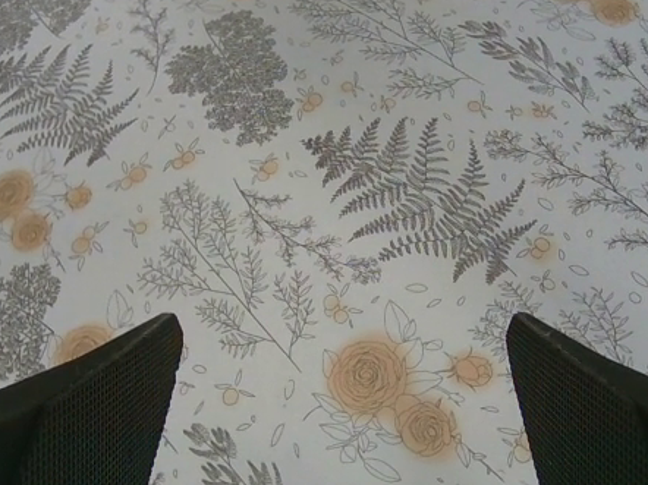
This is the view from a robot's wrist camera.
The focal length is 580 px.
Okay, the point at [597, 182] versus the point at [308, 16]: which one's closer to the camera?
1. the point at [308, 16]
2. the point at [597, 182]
2.

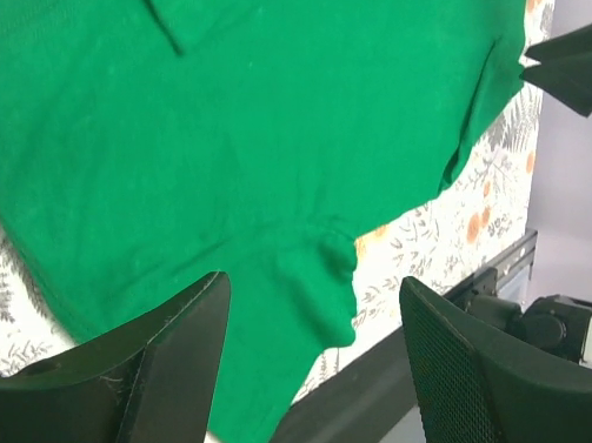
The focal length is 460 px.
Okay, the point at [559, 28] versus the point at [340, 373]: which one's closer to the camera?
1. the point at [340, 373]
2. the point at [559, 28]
1.

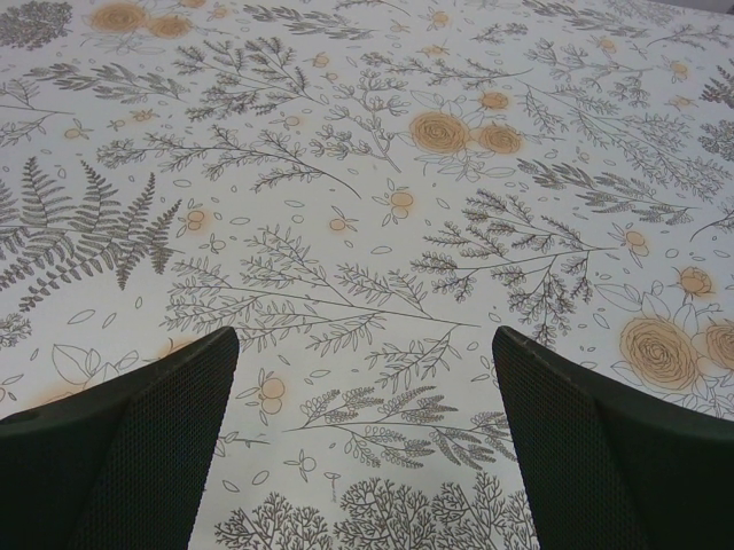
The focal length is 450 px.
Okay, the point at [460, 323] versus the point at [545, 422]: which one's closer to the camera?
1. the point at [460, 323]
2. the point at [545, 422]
2.

